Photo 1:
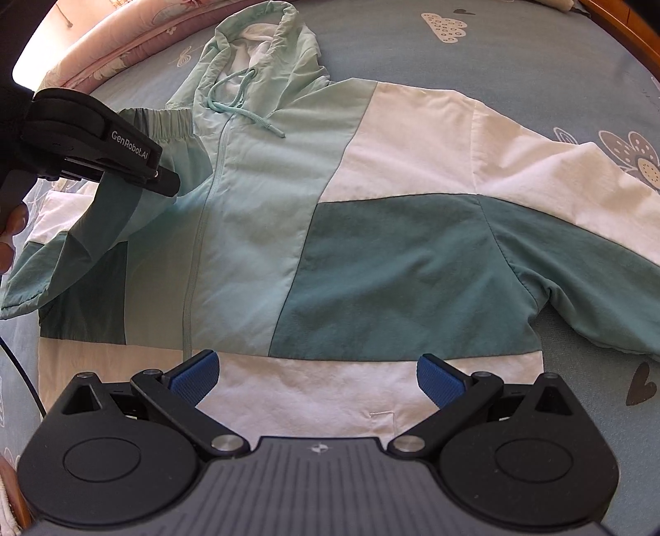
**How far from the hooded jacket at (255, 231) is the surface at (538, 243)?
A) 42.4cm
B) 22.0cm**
B)

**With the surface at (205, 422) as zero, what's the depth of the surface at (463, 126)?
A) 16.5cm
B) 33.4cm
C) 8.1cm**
A)

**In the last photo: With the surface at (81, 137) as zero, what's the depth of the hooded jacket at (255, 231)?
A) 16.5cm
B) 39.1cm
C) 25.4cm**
A)

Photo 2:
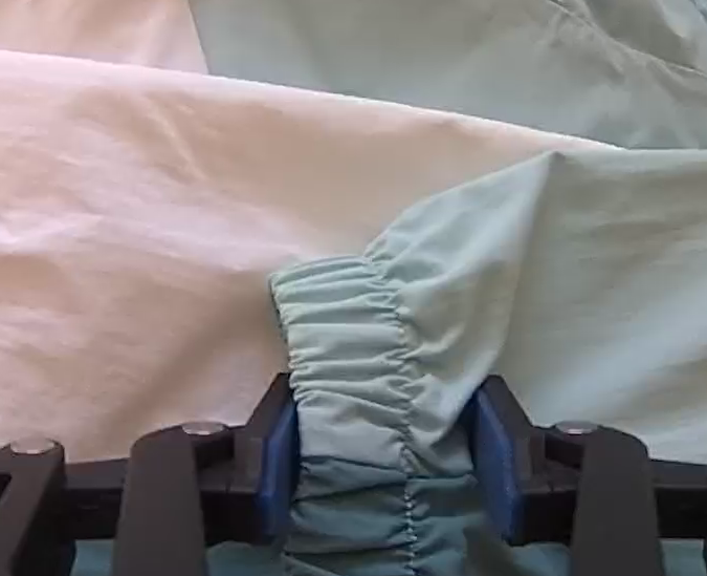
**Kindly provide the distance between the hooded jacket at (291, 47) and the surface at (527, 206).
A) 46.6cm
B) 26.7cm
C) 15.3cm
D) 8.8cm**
D)

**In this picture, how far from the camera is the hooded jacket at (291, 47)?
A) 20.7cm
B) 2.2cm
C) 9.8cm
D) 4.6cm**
A)

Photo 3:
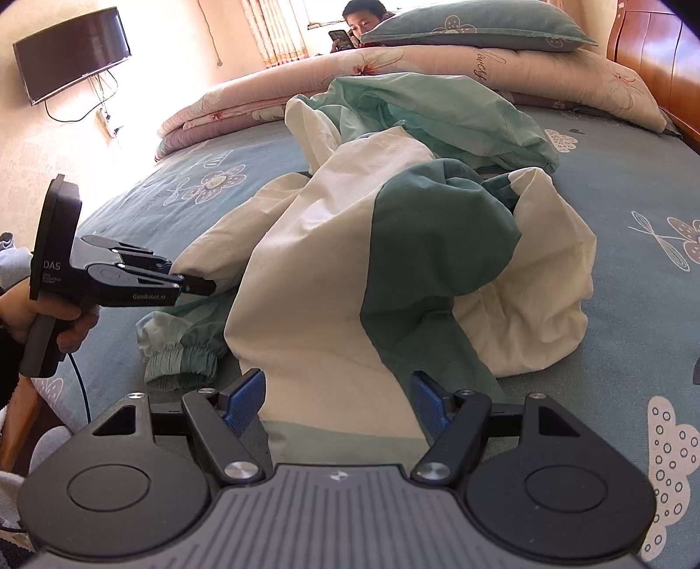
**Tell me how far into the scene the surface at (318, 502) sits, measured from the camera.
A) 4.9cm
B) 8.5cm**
A)

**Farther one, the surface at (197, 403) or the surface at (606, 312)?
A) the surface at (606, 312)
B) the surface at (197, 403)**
A)

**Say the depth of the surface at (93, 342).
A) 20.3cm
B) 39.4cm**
B)

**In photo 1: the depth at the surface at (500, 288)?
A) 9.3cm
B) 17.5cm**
B)

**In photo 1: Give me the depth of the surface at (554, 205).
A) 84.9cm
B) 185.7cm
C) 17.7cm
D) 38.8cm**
C)

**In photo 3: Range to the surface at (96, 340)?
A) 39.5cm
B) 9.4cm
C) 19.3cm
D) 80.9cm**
A)

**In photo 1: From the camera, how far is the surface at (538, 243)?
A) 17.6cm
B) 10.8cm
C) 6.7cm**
A)

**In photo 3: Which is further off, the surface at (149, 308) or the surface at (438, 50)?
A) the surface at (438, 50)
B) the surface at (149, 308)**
A)

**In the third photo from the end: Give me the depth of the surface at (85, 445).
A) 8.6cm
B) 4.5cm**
B)

